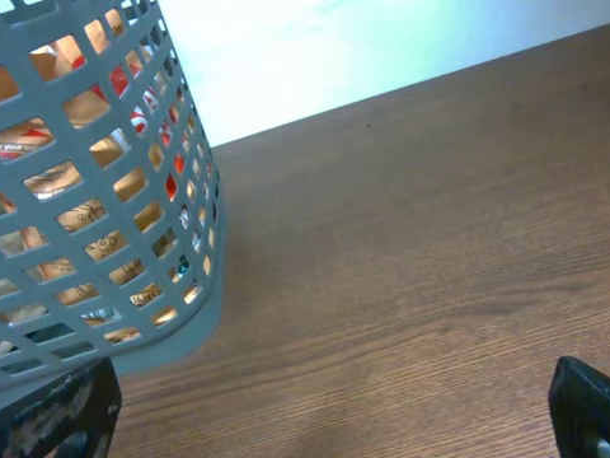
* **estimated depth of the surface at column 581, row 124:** 15.8 inches.
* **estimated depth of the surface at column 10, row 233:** 10.0 inches.
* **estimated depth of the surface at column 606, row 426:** 2.6 inches.
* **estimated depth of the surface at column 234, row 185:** 20.1 inches.
